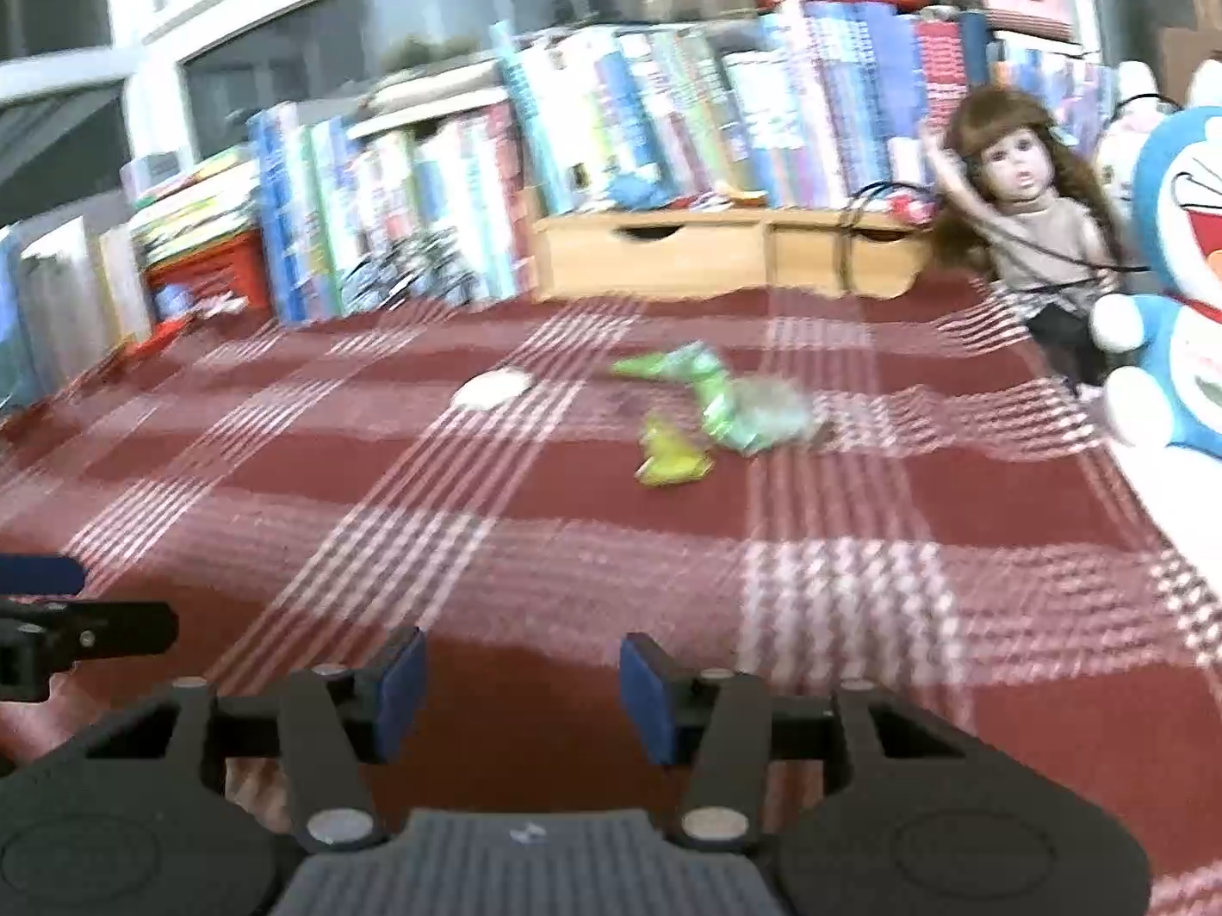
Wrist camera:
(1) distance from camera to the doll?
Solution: Roughly 38.5 cm
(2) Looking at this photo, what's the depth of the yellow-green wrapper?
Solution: Roughly 31.9 cm
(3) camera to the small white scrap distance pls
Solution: Roughly 45.3 cm
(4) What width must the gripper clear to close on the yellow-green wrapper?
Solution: Roughly 3.6 cm
